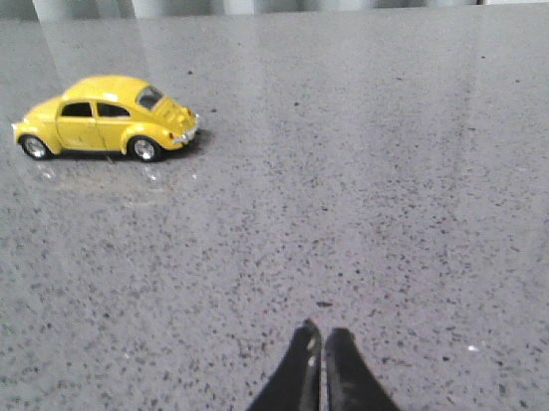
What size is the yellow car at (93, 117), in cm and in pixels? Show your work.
Physical span ≈ 10.2 cm
Edges: (25, 116), (197, 119)
Span in pixels = √((197 − 25)² + (119 − 116)²) = 172 px
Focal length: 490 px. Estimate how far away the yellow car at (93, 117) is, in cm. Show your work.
Distance = focal length × physical span / span in pixels = 490 × 10.2 / 172 = 29.1 cm
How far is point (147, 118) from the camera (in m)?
0.287
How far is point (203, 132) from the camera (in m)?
0.327
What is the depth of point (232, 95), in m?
0.381
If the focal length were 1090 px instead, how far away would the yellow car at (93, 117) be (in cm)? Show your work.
Distance = focal length × physical span / span in pixels = 1090 × 10.2 / 172 = 64.6 cm
